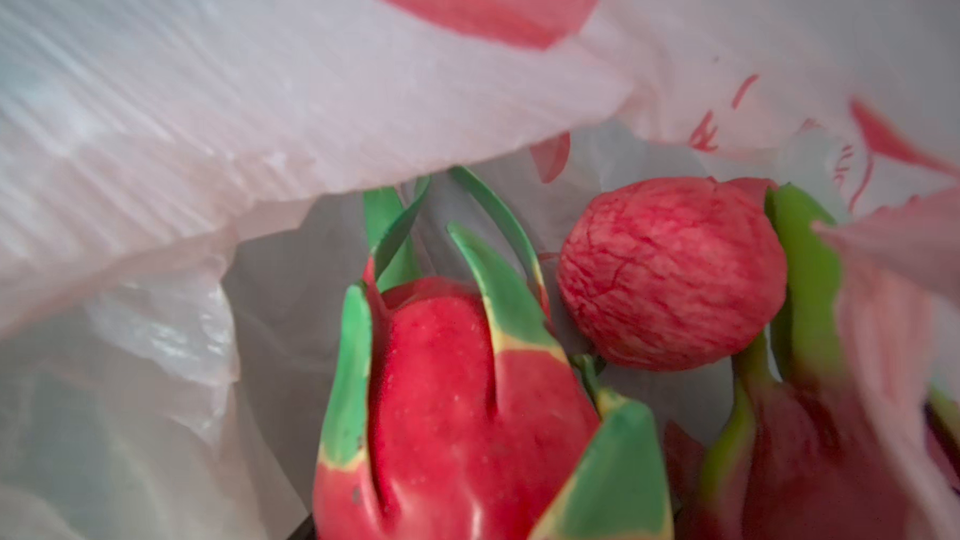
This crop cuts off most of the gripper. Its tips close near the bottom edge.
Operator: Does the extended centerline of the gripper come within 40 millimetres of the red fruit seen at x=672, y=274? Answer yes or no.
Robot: no
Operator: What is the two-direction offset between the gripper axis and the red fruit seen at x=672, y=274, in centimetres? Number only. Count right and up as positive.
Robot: 5.0, 5.6
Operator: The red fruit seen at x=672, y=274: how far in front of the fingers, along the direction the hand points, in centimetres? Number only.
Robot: 2.7
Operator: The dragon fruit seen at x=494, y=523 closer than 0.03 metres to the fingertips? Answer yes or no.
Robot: no
